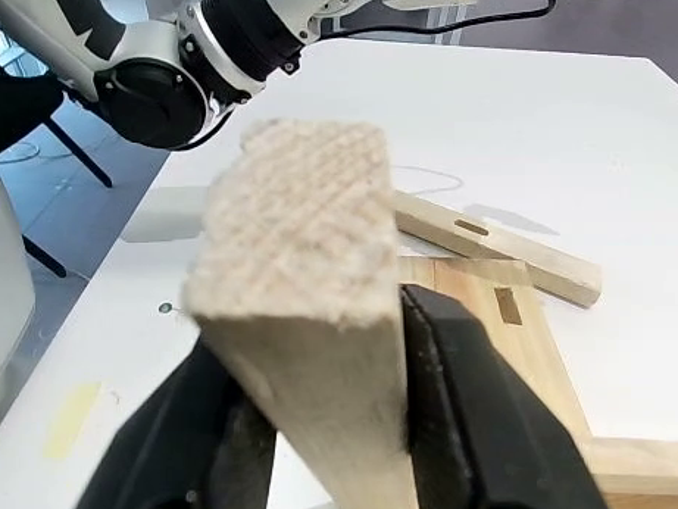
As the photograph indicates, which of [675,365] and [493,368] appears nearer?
[493,368]

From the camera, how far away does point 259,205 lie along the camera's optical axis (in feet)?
0.21

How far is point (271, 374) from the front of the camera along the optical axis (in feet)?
0.20

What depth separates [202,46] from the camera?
11.99 inches

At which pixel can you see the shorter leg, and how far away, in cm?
(313,333), 5.5 cm

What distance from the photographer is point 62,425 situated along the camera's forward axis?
249 millimetres

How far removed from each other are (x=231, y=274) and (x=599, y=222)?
45.2 cm

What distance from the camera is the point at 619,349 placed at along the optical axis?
1.032 ft

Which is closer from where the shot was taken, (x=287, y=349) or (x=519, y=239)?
(x=287, y=349)

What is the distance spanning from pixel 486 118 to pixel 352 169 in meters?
0.56

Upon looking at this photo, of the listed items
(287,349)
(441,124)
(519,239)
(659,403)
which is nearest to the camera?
(287,349)

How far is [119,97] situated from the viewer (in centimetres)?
30.5

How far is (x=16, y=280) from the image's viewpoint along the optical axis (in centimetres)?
32.1

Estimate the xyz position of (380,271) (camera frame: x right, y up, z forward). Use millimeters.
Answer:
(5, -2, 58)

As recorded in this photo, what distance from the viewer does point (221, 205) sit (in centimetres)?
6.5

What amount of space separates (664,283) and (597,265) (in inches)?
2.68

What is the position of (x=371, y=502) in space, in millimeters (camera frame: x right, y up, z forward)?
(9, -66, 116)

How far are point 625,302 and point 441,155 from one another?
24.0 cm
